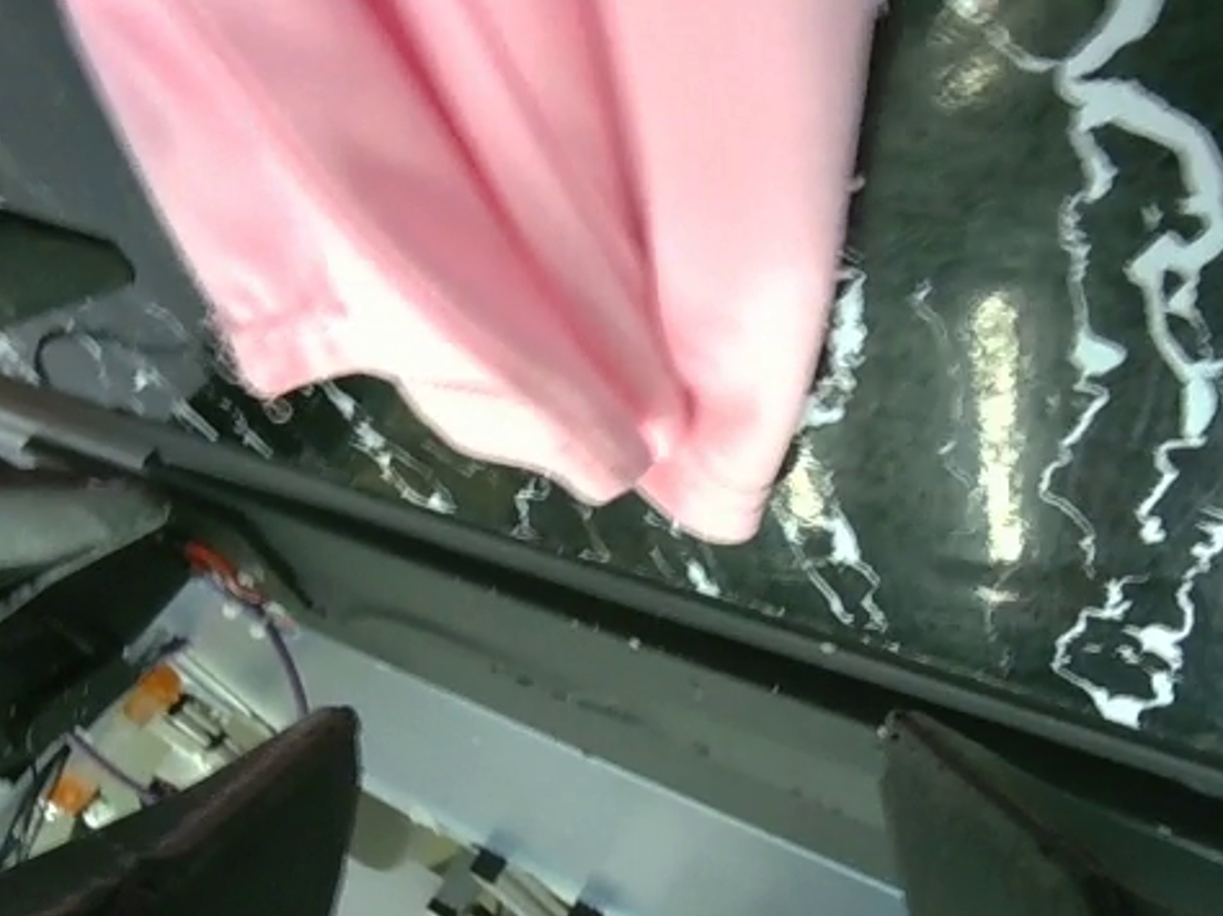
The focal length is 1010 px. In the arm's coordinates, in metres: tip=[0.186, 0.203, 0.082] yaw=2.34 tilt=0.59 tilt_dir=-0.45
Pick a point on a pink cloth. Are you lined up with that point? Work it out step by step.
Pink cloth: pixel (532, 197)
Going straight down, the gripper lands at: (847, 388)
Gap right in the image: about -0.053 m
Gap up in the image: about 0.030 m
Image right, in the arm's axes = (cos(yaw), sin(yaw)) = (cos(2.34), sin(2.34)) = (-0.696, 0.718)
Image up, in the arm's axes = (-sin(yaw), cos(yaw)) = (-0.718, -0.696)
Move = gap right * image right + gap up * image up = -0.053 * (-0.696, 0.718) + 0.030 * (-0.718, -0.696) = (0.015, -0.059) m
Goal = tip + move = (0.186, 0.203) + (0.015, -0.059) = (0.201, 0.144) m
Length of the move = sqrt(0.015^2 + (-0.059)^2) = 0.061 m
Lined up (within 0.02 m)? 0.061 >= 0.02, so no
